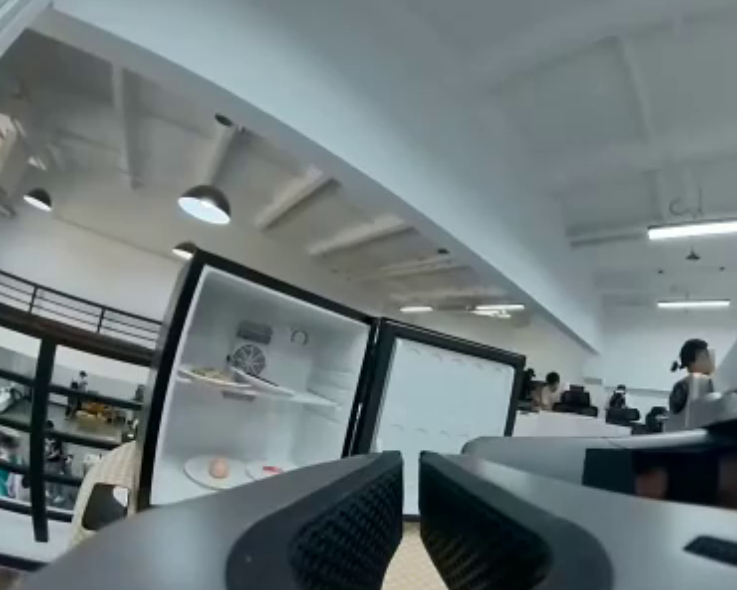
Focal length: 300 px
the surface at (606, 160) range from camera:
2.51 m
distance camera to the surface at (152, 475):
0.41 m
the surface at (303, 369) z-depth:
0.82 m
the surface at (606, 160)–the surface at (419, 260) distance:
3.34 m
